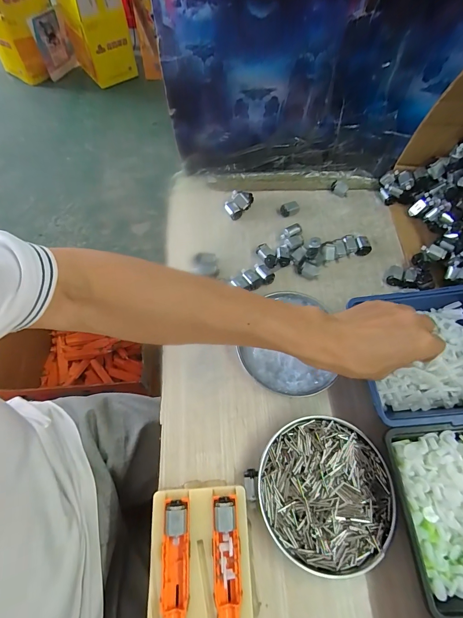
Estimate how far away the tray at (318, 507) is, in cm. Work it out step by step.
Edge pixels: (328, 416), (328, 578)
True size ~ 16.6 cm
Size in pixels = 578 - 416 = 162 px
Focal length ~ 310 px
Distance = focal length * true size / size in pixels = 310 * 16.6 / 162 = 31.8 cm
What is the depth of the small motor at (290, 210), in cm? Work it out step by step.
Edge pixels: (278, 212), (299, 206)
True size ~ 3.4 cm
Size in pixels = sqrt((299 - 278)**2 + (212 - 206)**2) = 22 px
Distance = focal length * true size / size in pixels = 310 * 3.4 / 22 = 47.9 cm
